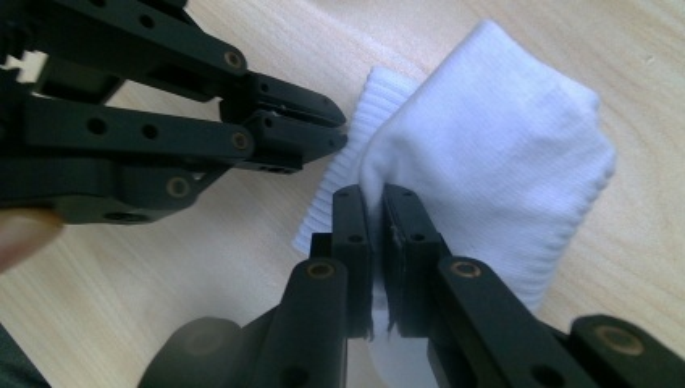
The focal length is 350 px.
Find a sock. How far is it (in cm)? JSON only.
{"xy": [501, 152], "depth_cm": 8.8}
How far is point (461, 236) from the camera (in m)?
0.090
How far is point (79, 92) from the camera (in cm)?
10.1
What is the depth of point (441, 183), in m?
0.090
